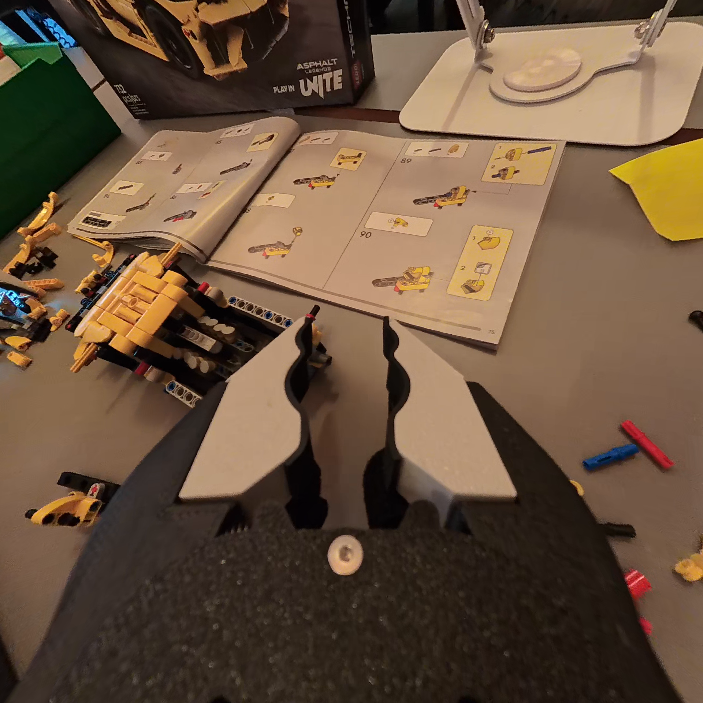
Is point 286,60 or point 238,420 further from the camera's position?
point 286,60

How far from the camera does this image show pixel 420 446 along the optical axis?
0.239ft

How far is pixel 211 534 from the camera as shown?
5.6cm

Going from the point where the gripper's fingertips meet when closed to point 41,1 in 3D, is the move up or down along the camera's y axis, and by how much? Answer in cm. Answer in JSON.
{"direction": "up", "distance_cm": 80.6}

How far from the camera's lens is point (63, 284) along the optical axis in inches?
12.76

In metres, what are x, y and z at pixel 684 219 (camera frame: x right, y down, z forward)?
(0.209, -0.083, 0.185)

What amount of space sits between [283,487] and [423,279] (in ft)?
0.59

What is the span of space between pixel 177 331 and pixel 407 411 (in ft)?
0.55

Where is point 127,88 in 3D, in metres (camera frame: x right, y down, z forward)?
(-0.322, -0.377, 0.423)

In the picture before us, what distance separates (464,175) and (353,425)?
0.22 meters

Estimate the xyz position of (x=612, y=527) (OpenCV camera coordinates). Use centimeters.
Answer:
(11.5, 7.7, 13.0)

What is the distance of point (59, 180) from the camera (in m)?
0.43

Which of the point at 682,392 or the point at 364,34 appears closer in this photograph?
the point at 682,392

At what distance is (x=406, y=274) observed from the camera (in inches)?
8.62

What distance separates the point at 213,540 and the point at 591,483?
0.556ft

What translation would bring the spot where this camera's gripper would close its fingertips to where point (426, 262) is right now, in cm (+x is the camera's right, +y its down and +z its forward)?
(5.7, -5.1, 6.7)

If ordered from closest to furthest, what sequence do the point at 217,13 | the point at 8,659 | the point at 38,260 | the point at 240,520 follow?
the point at 240,520, the point at 8,659, the point at 217,13, the point at 38,260

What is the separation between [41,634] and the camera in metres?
0.17

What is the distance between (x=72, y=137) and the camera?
1.382 feet

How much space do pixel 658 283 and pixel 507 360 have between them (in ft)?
0.33

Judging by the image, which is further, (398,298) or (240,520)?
(398,298)

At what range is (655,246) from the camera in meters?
0.18

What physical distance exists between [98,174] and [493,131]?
520 mm

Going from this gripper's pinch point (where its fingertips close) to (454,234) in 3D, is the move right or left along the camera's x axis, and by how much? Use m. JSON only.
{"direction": "right", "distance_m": 0.079}

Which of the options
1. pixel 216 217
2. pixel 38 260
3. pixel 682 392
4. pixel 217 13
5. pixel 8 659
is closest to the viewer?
pixel 682 392

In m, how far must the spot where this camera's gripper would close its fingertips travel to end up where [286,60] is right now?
0.35

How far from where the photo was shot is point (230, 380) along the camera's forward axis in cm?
9.6
